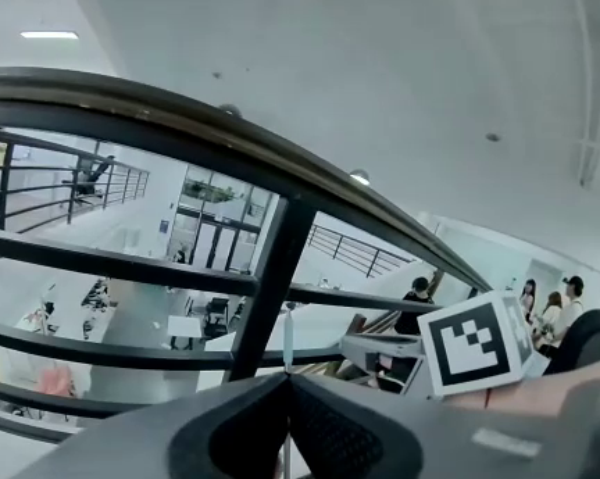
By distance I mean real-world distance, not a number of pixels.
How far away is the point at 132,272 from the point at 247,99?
4795 millimetres

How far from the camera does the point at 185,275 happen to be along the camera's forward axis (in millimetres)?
276

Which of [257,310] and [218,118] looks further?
[257,310]

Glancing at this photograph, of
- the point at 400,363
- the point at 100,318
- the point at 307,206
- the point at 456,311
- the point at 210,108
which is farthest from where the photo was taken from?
the point at 100,318

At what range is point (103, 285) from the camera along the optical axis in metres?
3.169

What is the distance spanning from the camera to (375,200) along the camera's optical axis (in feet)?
1.320

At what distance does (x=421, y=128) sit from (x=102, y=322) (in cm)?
705.6

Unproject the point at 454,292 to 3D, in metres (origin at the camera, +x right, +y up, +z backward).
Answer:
(3.377, -1.040, -3.948)

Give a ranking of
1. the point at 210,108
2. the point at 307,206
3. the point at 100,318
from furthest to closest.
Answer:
the point at 100,318, the point at 307,206, the point at 210,108

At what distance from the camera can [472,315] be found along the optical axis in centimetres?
12.4

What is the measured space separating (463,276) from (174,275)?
43.67 inches

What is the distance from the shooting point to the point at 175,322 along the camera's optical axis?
3.714 m

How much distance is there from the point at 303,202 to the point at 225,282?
0.589 feet

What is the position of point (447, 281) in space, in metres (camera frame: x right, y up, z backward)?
(3.245, -0.819, -4.068)

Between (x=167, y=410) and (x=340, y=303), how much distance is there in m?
0.441

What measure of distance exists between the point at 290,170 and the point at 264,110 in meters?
4.829

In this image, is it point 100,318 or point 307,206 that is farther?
point 100,318

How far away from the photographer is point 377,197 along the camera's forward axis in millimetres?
404

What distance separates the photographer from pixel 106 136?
7.08 inches

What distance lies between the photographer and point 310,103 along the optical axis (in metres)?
3.749

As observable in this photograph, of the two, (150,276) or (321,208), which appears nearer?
(150,276)

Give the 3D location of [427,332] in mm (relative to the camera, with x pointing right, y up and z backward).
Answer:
(102, -70, -143)

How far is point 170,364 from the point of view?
296mm
